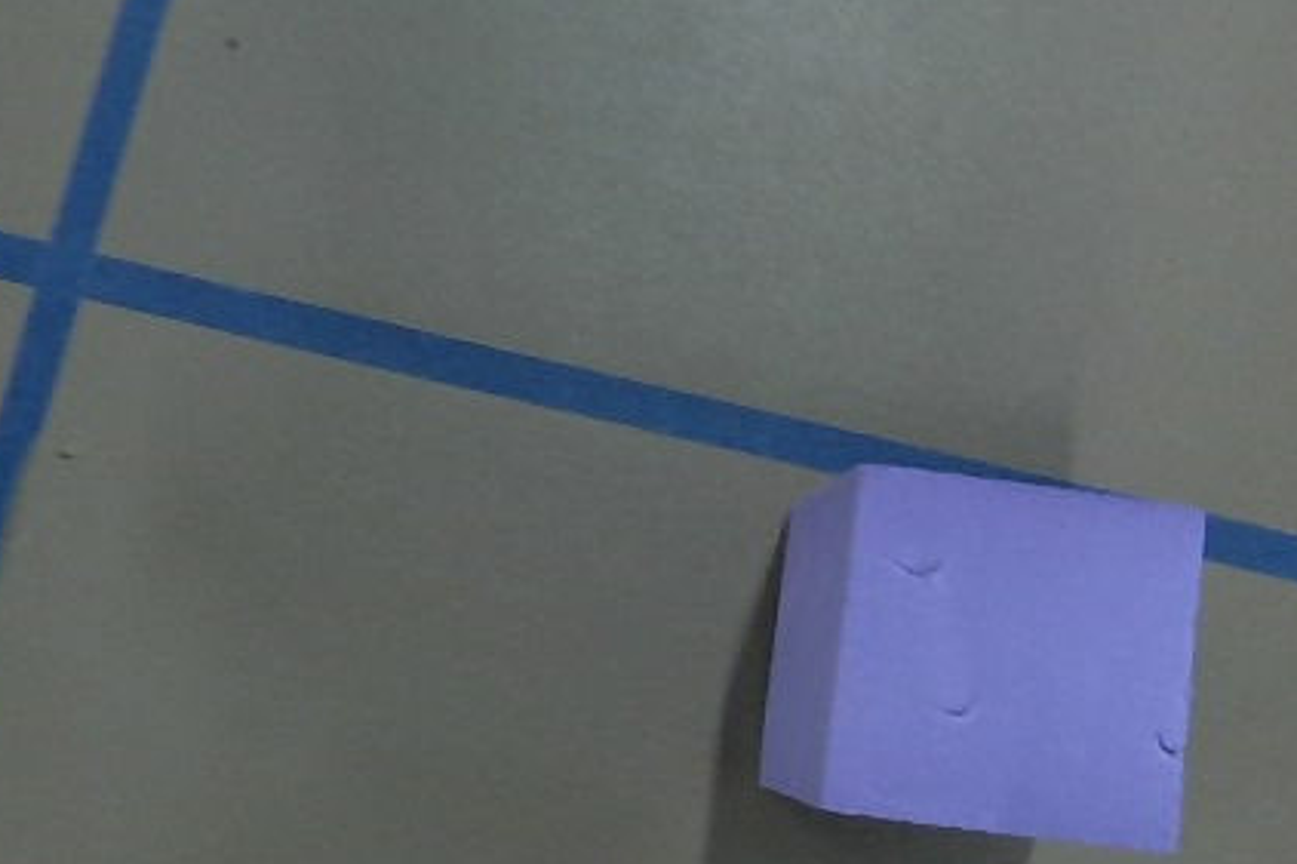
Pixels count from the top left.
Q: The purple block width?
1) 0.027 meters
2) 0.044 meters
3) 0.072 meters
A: 3
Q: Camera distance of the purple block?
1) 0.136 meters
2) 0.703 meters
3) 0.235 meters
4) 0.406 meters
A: 3
